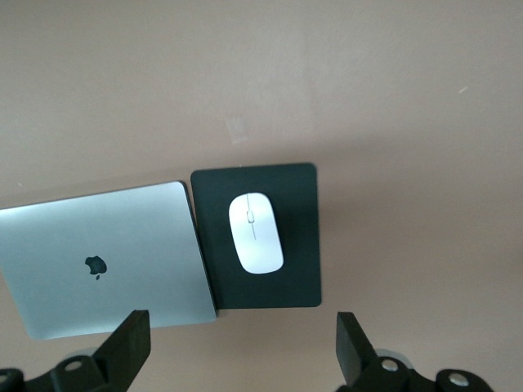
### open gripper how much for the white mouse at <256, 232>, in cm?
Just about 5.7 centimeters.

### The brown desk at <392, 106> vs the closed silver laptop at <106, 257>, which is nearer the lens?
The brown desk sits closer.

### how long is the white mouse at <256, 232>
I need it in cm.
Somewhere around 11.2 centimeters.

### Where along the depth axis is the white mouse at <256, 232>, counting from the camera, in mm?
It's roughly 409 millimeters from the lens.

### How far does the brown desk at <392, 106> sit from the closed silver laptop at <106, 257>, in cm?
It comes to 42.1 centimeters.

